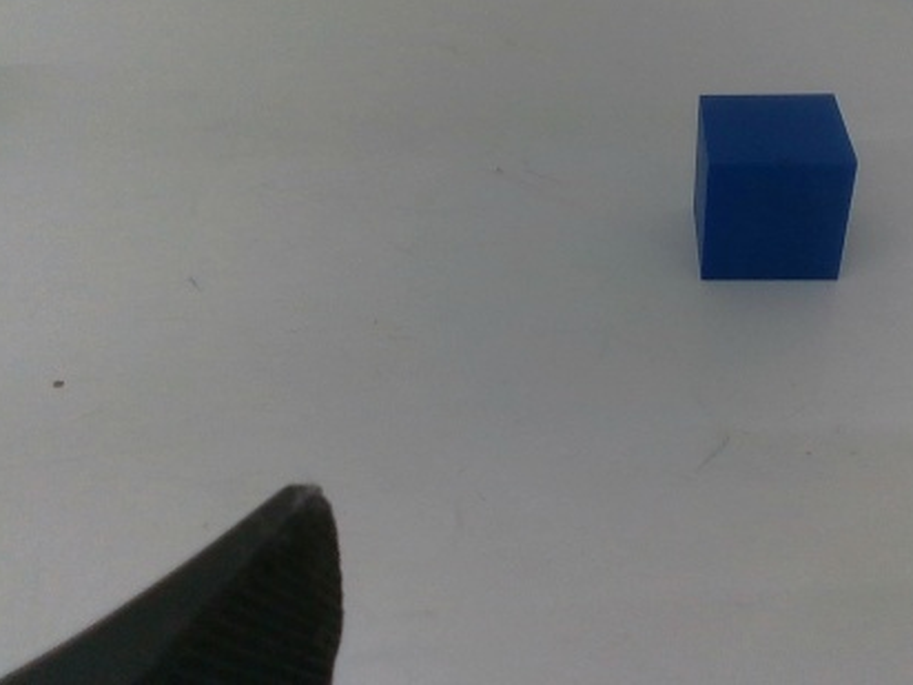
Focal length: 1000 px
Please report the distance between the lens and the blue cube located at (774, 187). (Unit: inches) 13.6in
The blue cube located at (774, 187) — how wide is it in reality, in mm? 54mm
